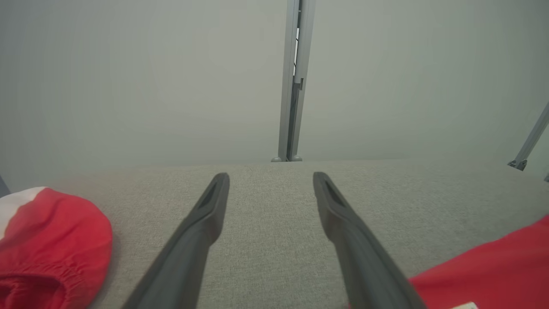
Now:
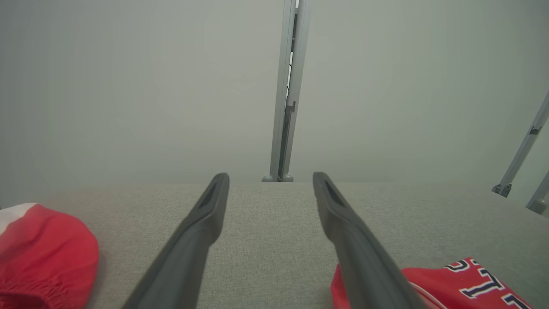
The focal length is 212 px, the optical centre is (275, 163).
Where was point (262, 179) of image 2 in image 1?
[271, 160]
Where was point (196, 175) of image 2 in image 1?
[204, 159]
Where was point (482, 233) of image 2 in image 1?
[503, 206]
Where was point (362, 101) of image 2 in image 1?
[372, 76]
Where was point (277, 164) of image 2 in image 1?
[285, 147]
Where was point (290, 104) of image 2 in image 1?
[297, 81]
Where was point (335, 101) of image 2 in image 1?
[344, 77]
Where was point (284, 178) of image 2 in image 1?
[292, 159]
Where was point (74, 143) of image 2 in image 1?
[80, 130]
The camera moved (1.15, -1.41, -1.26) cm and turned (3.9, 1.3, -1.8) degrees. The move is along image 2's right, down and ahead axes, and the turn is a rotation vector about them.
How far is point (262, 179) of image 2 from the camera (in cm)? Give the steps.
Match in image 1: (271, 160)
Lens distortion: small
Without the rotation = (271, 160) rotated by (-3.9, -1.3, 1.8) degrees = (266, 174)
Disparity in y = 174 - 179 = -5 px, too small to triangulate
Estimated depth ≈ 74.4 cm
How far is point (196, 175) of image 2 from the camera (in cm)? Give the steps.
Match in image 1: (204, 159)
Lens distortion: small
Without the rotation = (204, 159) rotated by (-3.9, -1.3, 1.8) degrees = (198, 171)
Disparity in y = 171 - 175 = -4 px, too small to triangulate
Estimated depth ≈ 70.5 cm
